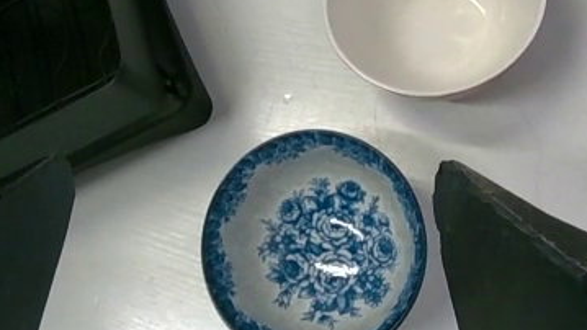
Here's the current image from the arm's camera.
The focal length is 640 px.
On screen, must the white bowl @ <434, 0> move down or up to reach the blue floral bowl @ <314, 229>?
Down
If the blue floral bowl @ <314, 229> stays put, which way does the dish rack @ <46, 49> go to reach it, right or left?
Right
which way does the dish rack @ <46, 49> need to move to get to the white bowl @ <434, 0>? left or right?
Right
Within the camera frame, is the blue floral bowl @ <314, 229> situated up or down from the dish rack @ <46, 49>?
Down
